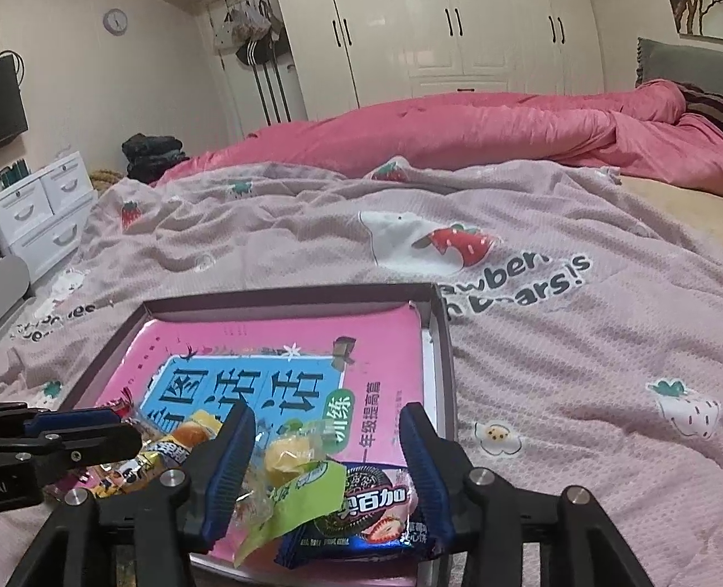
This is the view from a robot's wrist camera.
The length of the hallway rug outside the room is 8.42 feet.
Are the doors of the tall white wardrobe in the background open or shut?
Shut

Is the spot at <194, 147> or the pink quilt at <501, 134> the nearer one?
the pink quilt at <501, 134>

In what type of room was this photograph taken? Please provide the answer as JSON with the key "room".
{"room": "bedroom"}

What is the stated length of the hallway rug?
8.42 feet

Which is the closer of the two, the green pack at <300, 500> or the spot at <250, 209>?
the green pack at <300, 500>

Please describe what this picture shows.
The picture shows black gripper jaws in front of a shallow box containing wrapped snacks and a pink printed cover with Chinese text, in a bedroom with a bed and white cabinets.

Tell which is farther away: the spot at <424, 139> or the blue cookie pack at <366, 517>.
the spot at <424, 139>

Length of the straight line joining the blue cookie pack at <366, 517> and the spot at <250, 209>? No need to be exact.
46 cm

